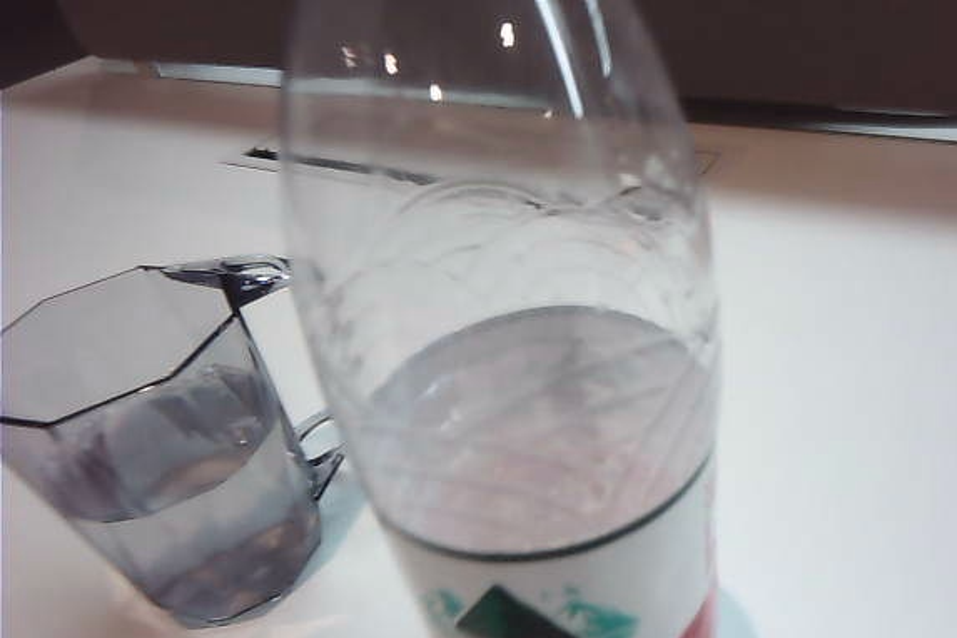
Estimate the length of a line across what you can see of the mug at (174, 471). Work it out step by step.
Physical size: about 12.3 cm
Opposite edges: (118, 272), (218, 626)
Size in pixels = sqrt((218 - 118)^2 + (626 - 272)^2) = 368 px
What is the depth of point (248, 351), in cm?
22.6
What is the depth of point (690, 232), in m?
0.42
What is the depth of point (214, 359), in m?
0.21
